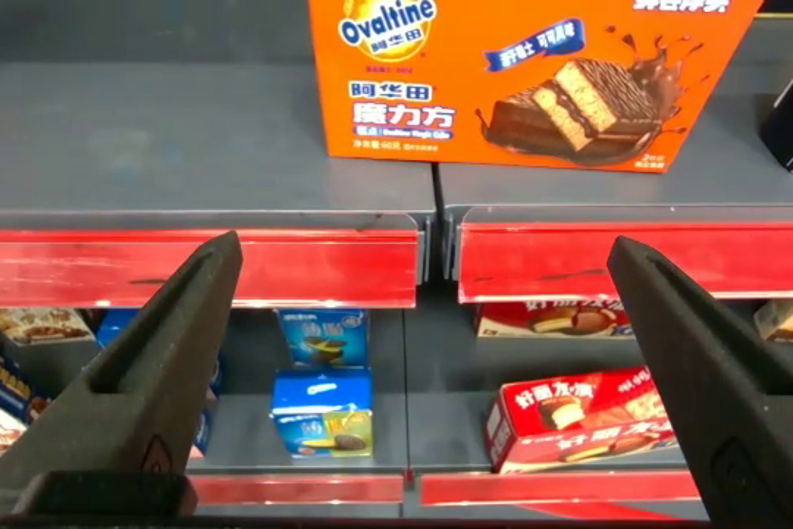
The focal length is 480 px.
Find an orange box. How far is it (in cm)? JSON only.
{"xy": [548, 83], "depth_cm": 20.9}
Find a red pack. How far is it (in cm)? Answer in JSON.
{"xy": [580, 418], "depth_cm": 46.3}
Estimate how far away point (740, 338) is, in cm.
8.7
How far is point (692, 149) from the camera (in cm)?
25.5
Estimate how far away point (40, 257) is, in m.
0.23
